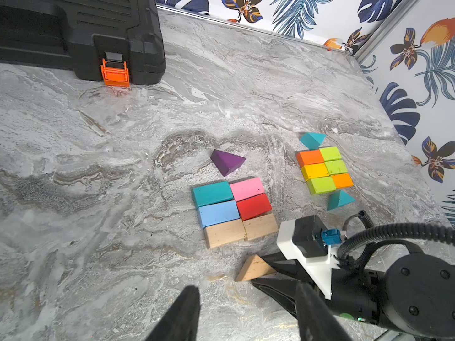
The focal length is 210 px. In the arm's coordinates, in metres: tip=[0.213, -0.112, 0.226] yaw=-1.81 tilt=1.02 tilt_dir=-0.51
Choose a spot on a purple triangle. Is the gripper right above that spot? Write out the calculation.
Purple triangle: pixel (226, 161)
Where the gripper would land: (182, 299)
Error right in the picture ≈ 0.044 m
Error up in the picture ≈ 0.199 m
Picture right, in the arm's axes = (cos(yaw), sin(yaw)) = (cos(-1.81), sin(-1.81)) = (-0.237, -0.972)
Picture up, in the arm's axes = (-sin(yaw), cos(yaw)) = (0.972, -0.237)
Move = error right · picture right + error up · picture up = 0.044 · (-0.237, -0.972) + 0.199 · (0.972, -0.237) = (0.183, -0.090) m
Goal = tip + move = (0.213, -0.112) + (0.183, -0.090) = (0.396, -0.202) m
Distance to move = √(0.183² + (-0.090)²) = 0.204 m
Lined up (within 0.02 m)? 0.204 ≥ 0.02, so no
